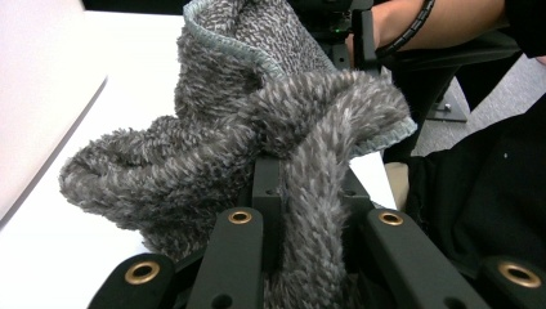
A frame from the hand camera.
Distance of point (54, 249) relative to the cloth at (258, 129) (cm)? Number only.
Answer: 22.1
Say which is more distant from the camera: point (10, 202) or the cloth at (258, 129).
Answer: point (10, 202)
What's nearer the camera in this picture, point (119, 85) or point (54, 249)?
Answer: point (54, 249)
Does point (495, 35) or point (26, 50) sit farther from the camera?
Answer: point (495, 35)
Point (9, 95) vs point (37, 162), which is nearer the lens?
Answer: point (9, 95)
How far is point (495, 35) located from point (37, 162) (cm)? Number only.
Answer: 61.6
